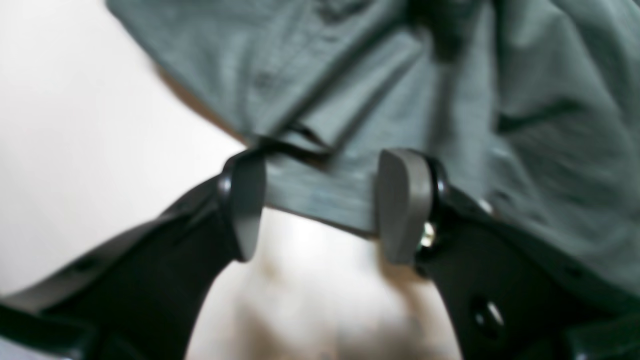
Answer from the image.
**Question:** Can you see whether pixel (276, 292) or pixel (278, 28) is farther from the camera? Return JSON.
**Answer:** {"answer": "pixel (276, 292)"}

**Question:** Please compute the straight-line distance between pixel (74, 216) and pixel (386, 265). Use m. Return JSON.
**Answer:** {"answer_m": 0.22}

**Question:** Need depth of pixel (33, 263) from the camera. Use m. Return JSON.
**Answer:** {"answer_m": 0.20}

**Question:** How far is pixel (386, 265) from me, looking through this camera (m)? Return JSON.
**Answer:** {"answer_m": 0.16}

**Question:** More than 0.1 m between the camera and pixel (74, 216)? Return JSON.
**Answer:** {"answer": true}

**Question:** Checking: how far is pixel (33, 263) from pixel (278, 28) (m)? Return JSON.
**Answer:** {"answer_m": 0.25}

